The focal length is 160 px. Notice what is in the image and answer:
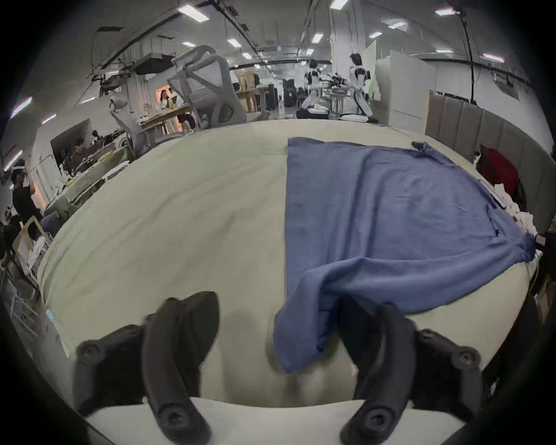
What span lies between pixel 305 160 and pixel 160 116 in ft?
7.125

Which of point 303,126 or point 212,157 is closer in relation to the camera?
point 212,157

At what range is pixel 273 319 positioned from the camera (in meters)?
0.114

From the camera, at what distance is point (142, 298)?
12.2cm

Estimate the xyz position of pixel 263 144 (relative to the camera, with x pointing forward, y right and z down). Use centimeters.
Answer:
(45.5, -4.5, -23.5)

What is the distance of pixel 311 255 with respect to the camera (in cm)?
15.2

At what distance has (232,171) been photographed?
1.038ft

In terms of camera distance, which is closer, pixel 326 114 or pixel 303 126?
pixel 303 126

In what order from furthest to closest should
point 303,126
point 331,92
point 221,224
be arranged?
1. point 331,92
2. point 303,126
3. point 221,224

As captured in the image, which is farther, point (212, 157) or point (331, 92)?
point (331, 92)

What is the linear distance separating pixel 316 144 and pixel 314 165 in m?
0.140

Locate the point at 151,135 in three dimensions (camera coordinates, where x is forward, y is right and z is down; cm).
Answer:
(104.8, -112.8, -77.8)

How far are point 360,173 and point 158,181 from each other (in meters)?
0.460

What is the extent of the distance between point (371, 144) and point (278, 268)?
51.8cm

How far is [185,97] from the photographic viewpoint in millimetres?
759

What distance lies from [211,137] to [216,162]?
41.2 cm

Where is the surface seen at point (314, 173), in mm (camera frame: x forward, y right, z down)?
(271, 61, -85)

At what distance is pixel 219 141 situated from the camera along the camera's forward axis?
565 mm

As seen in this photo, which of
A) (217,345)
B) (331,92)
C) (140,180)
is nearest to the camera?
(217,345)

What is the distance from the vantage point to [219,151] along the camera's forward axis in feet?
1.465

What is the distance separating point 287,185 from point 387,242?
0.162 metres

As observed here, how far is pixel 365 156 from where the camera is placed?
31.4 cm

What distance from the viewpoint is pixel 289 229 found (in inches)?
7.11
